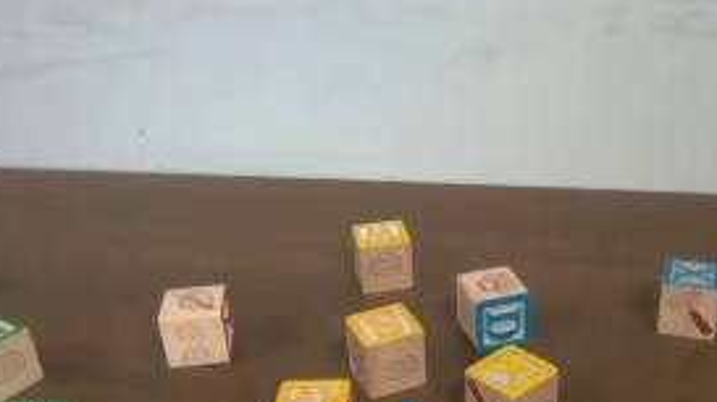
Of the two, the point at (x=374, y=6) and the point at (x=358, y=303), which is closest to the camera? Reply in plain English.
Looks like the point at (x=358, y=303).
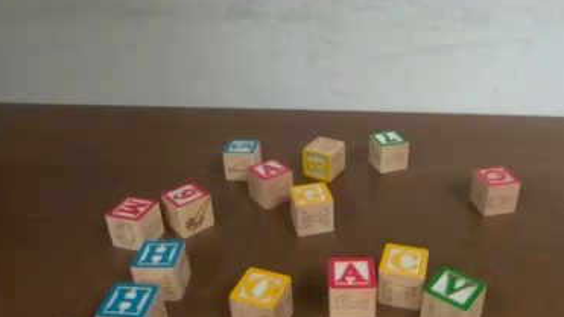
Of the two, the point at (x=221, y=147) and the point at (x=548, y=254), which is closest to the camera? Reply in plain English.
Looks like the point at (x=548, y=254).
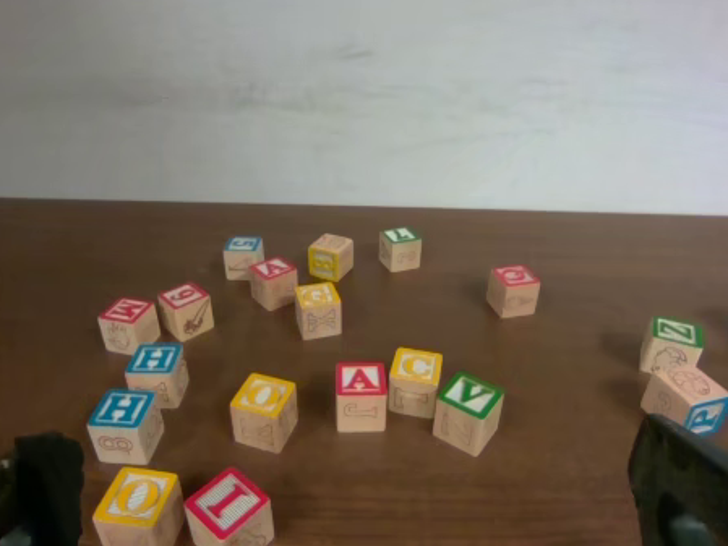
Of the two, the point at (x=556, y=277) and the point at (x=432, y=460), which is closest to the camera? Reply in plain English.
Looks like the point at (x=432, y=460).
